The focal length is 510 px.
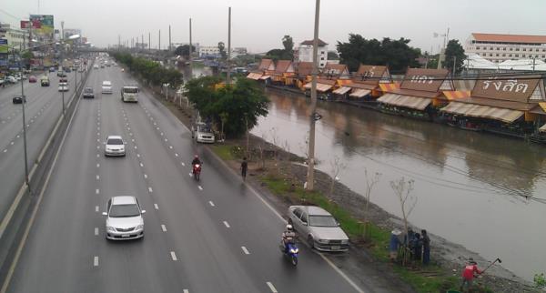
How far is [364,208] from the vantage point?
81.2 ft

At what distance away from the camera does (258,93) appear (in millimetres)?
44188

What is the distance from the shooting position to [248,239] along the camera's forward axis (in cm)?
1848

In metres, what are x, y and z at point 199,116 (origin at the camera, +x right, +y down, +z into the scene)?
(-7.22, -2.91, 50.12)

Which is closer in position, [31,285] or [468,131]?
[31,285]

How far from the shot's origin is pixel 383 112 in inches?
2835

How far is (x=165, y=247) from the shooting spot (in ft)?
56.7

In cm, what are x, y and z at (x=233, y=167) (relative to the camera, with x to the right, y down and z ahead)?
(-247, 134, 3178)

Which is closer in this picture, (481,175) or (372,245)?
(372,245)

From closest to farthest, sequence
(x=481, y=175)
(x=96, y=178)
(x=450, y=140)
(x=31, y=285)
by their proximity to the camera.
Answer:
(x=31, y=285) < (x=96, y=178) < (x=481, y=175) < (x=450, y=140)

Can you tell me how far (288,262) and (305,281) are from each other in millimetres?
1563

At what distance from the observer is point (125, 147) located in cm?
3556

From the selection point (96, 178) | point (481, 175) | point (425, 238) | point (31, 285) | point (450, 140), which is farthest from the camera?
point (450, 140)

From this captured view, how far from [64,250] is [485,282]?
44.0 ft

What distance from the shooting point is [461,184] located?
32.5 meters

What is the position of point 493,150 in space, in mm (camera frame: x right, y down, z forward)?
(19416, 360, 44750)

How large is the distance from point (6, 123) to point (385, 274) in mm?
41401

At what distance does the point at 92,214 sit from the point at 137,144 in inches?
723

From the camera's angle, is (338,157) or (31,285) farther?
(338,157)

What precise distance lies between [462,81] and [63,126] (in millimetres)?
56738

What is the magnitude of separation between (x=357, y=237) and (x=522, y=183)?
19415 mm

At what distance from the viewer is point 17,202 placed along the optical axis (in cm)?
2125

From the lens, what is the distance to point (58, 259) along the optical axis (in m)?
15.7
